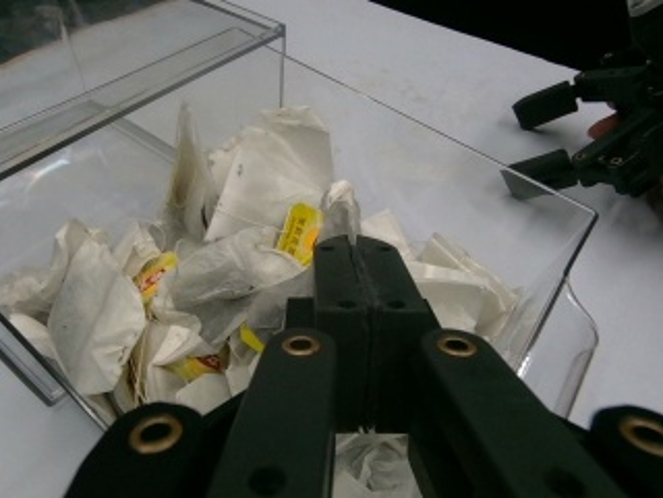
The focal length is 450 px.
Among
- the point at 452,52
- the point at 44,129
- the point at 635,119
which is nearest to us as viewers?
the point at 44,129

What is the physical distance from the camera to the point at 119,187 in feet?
0.884

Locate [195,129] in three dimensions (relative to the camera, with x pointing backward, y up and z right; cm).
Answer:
(-17.5, 4.7, -5.4)

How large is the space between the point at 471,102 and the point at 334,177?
226 millimetres

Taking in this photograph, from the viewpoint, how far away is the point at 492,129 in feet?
1.174

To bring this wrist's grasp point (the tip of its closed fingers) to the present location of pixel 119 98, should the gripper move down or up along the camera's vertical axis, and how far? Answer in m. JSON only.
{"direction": "up", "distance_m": 0.057}

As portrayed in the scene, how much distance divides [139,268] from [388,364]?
0.417 feet

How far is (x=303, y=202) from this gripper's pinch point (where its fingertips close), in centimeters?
8.4

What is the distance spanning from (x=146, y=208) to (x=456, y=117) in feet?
0.814

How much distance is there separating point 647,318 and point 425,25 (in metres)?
0.354

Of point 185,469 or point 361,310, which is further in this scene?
point 361,310

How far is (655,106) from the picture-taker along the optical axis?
0.259 meters

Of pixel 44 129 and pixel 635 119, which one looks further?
pixel 635 119

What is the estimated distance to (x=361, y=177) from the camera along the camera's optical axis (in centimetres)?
20.5

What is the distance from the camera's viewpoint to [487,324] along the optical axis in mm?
162

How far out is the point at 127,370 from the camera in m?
0.144

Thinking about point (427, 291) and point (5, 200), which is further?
point (5, 200)

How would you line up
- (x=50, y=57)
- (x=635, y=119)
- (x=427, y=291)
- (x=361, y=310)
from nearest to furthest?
(x=361, y=310), (x=427, y=291), (x=635, y=119), (x=50, y=57)

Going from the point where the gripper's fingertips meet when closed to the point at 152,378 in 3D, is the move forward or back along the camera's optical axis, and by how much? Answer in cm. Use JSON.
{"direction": "forward", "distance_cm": 2.3}

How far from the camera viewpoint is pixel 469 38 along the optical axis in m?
0.459

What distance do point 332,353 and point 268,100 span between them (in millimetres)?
160

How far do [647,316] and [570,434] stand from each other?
0.242m

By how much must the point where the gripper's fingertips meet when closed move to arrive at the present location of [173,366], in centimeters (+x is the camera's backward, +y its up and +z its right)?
(-3.4, -3.2, -5.7)

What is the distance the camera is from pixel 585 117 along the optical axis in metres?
0.379

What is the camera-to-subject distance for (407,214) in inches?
8.02

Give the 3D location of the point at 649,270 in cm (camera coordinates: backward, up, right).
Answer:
(-27.4, -1.3, 18.7)

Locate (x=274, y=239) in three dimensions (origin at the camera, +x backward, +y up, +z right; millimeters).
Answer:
(-174, 4, -22)
